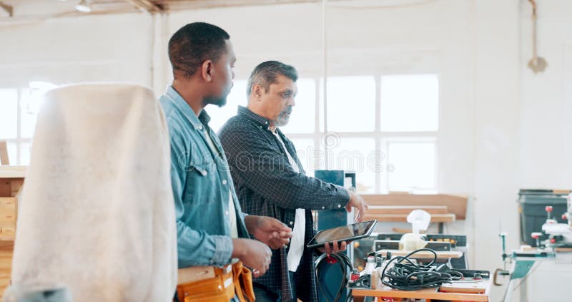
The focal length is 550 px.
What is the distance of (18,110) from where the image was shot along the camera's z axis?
6199 millimetres

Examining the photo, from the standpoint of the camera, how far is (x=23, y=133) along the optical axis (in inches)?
244

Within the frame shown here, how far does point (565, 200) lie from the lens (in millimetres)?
4336

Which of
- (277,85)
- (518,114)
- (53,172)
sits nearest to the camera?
(53,172)

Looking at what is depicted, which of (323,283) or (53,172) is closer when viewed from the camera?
(53,172)

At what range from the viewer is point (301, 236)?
2.22m

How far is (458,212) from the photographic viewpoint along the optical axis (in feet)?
16.5

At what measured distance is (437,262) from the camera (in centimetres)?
301

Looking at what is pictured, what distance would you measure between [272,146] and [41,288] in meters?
1.49

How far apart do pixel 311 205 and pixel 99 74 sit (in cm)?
454

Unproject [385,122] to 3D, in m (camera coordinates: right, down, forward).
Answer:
(0.98, -0.29, 5.45)

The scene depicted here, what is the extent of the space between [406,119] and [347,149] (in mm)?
648

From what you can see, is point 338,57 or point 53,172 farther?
point 338,57

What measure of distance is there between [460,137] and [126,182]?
467 cm

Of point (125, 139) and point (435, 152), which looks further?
point (435, 152)

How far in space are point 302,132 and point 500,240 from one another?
215 centimetres

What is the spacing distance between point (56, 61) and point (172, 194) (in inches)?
218

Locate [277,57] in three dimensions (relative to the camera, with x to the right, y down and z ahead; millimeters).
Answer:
(-91, -955, 5617)

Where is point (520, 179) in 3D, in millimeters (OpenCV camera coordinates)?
(2153, 259, 5031)

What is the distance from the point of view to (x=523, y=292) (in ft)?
14.8

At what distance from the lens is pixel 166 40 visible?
5.83 m

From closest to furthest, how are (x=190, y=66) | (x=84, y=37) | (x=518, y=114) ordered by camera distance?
1. (x=190, y=66)
2. (x=518, y=114)
3. (x=84, y=37)

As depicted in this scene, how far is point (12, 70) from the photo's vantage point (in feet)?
20.3
